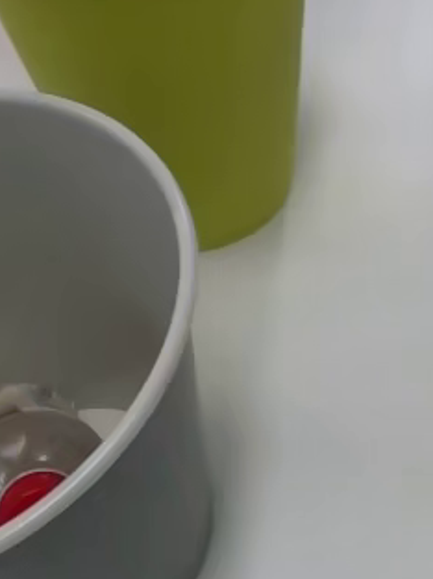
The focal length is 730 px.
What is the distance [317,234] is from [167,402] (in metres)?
0.332

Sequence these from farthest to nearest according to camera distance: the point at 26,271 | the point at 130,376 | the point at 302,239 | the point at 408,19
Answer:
the point at 408,19 > the point at 302,239 > the point at 130,376 > the point at 26,271

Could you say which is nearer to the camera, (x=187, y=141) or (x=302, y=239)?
(x=187, y=141)

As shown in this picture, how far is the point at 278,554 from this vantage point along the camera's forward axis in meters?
0.402

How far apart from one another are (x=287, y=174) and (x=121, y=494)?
1.191 feet

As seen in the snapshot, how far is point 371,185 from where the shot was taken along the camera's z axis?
565mm

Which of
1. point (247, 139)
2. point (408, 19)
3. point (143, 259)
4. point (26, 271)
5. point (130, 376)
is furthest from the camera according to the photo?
point (408, 19)

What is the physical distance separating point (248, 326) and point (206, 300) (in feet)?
0.129

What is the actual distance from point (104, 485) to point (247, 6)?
0.276 metres

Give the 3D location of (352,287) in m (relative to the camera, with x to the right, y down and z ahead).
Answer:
(0.095, -0.001, 0.510)

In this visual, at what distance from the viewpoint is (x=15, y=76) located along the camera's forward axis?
68.4 cm

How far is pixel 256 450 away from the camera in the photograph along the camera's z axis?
17.49 inches

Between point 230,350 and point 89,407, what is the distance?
0.103 meters

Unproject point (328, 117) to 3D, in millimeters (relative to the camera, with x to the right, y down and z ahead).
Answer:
(93, -140, 617)

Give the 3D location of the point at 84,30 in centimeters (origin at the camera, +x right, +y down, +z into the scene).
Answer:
(-6.5, -12.7, 38.3)

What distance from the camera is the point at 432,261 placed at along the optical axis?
51.4 cm

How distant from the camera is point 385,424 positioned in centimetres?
44.3

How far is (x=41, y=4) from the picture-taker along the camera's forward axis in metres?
0.376

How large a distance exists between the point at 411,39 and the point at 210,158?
0.294m

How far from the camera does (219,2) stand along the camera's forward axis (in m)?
0.383

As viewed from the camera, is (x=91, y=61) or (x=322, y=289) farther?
(x=322, y=289)

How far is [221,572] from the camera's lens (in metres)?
0.400

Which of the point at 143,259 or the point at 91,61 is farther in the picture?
the point at 91,61
